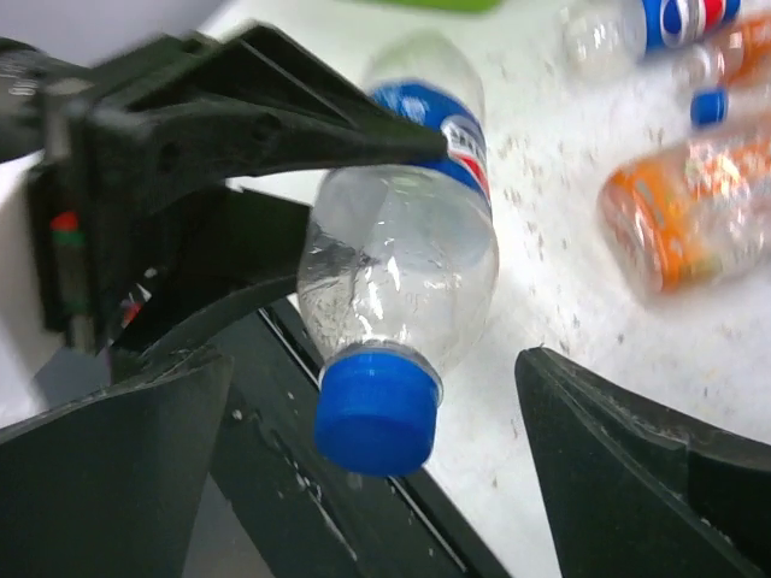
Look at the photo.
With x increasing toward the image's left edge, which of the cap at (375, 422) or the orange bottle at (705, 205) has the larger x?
the cap
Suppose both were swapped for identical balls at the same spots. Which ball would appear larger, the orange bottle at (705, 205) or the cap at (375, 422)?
the cap
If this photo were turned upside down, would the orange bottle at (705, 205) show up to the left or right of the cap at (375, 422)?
left
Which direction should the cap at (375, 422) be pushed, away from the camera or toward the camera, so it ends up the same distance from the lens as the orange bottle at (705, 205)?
away from the camera
